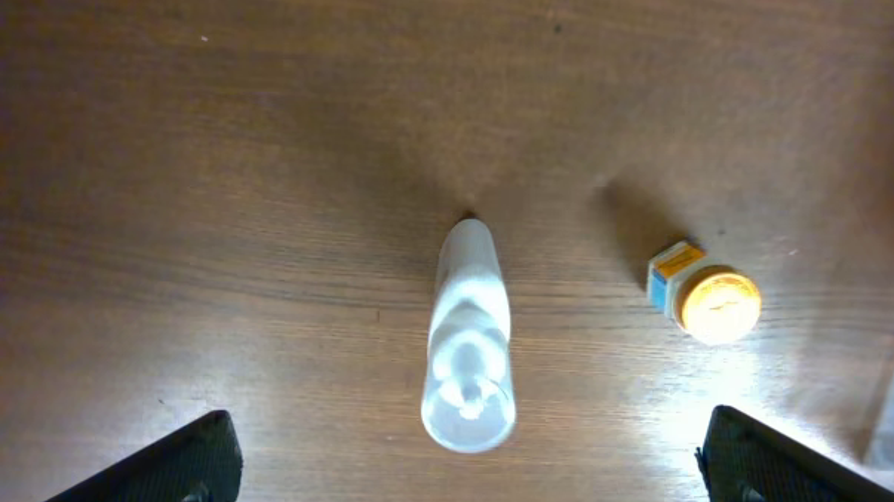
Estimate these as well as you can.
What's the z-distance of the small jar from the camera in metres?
0.237 meters
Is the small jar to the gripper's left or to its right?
right
